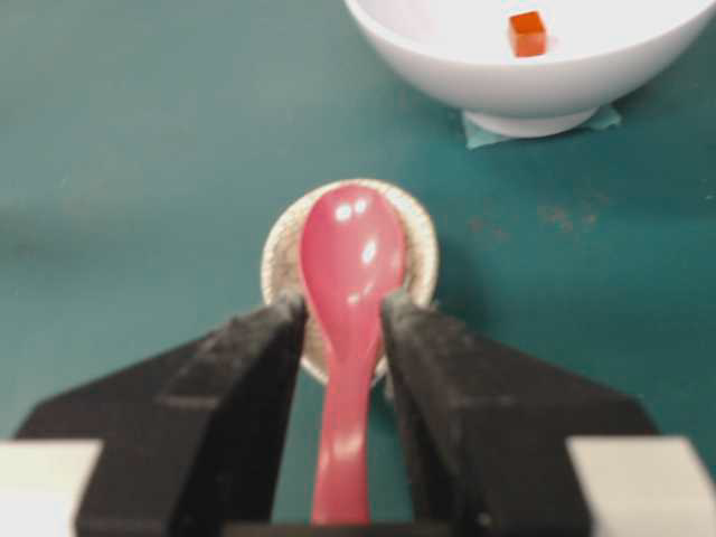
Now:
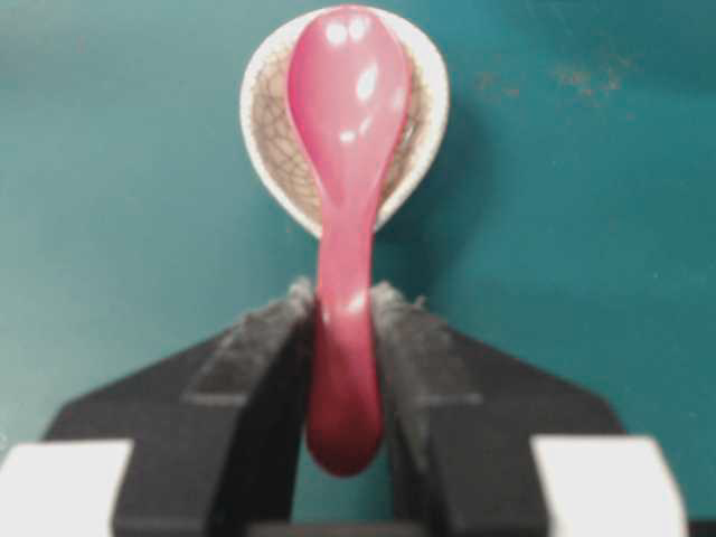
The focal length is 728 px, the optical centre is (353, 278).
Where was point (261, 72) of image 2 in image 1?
[277, 245]
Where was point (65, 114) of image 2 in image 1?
[119, 291]
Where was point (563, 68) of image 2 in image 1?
[546, 208]
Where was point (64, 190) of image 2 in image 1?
[120, 359]
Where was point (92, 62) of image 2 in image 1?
[140, 242]
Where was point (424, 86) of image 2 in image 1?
[416, 244]
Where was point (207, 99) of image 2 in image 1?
[237, 266]
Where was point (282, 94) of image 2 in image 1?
[297, 261]
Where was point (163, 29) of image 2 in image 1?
[199, 207]
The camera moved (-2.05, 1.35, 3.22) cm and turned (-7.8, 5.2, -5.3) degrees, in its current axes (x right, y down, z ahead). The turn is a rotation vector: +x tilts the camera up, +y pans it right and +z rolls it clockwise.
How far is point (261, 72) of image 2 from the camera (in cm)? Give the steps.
Same point in image 1: (277, 245)
Lens distortion: small
With the camera's turn undone = (277, 245) rotated by (7.8, -5.2, 5.3) degrees = (216, 133)
Shift in y = 133 - 72 = 61 px
Pixels from centre = 133 - 278 = -145 px
Depth = (focal length * move down - pixels from centre * move ahead) / shift = (728 * 1.35 - (-145) * 3.22) / 61 = (982.8 - (-466.9)) / 61 = 1449.7 / 61 = 23.8 cm
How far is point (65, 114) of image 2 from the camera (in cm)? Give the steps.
Same point in image 1: (119, 291)
Lens distortion: small
With the camera's turn undone = (119, 291) rotated by (7.8, -5.2, 5.3) degrees = (46, 164)
Shift in y = 164 - 114 = 50 px
Pixels from centre = 164 - 278 = -114 px
Depth = (focal length * move down - pixels from centre * move ahead) / shift = (728 * 1.35 - (-114) * 3.22) / 50 = (982.8 - (-367.08)) / 50 = 1349.88 / 50 = 27.0 cm
